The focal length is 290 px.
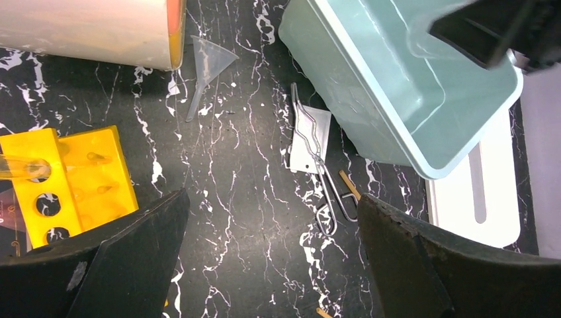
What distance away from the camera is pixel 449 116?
16.56 inches

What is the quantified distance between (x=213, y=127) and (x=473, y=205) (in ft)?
1.603

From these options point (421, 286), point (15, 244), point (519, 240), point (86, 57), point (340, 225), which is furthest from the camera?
point (519, 240)

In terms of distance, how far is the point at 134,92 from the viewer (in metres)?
0.356

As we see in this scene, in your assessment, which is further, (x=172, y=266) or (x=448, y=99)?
(x=448, y=99)

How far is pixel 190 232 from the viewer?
0.378 meters

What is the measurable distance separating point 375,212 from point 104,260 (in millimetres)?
99

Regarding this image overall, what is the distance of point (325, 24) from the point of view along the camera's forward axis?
287mm

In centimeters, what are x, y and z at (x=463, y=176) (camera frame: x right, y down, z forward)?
(34.4, 2.7, 51.8)

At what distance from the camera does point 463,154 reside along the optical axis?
13.34 inches

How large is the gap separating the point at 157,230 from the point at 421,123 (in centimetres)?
45.2

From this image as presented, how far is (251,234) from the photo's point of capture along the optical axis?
405 mm

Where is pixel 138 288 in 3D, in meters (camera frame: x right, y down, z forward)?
(-0.047, 0.043, 0.097)

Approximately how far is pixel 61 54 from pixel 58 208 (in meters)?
0.138

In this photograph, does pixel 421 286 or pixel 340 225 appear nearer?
pixel 421 286

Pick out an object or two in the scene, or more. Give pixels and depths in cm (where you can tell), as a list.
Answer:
- yellow rack (72,179)
- glass tube (23,167)
- clear funnel (208,63)
- small white card (310,142): 43.1 cm

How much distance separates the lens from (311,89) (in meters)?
0.435

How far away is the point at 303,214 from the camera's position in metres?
0.431
